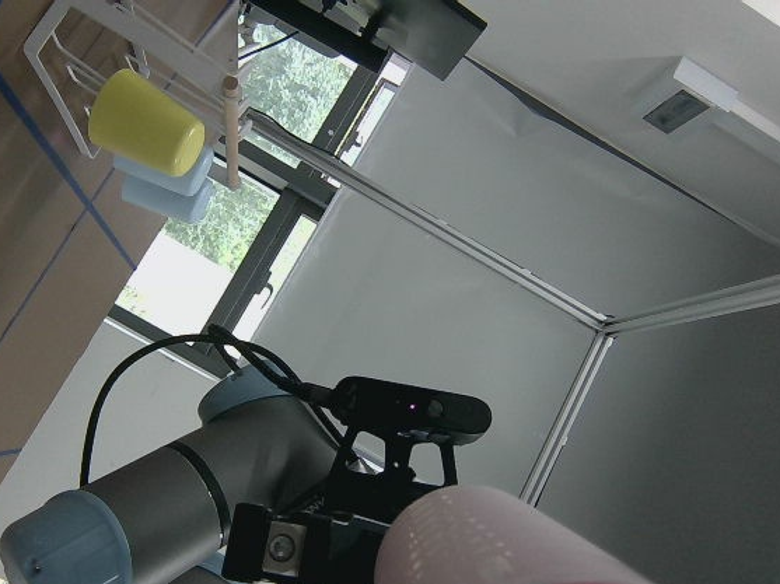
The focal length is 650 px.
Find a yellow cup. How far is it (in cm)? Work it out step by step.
Location: (137, 122)
Opposite edges: (131, 158), (163, 94)
Size in the image = sqrt((163 - 131)**2 + (158 - 94)**2) = 72 px
True size ~ 6.3 cm
Depth = focal length * true size / size in the image = 650 * 6.3 / 72 = 56.9 cm
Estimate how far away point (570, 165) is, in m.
2.843
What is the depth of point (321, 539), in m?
0.303
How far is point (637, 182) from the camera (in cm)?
288.2
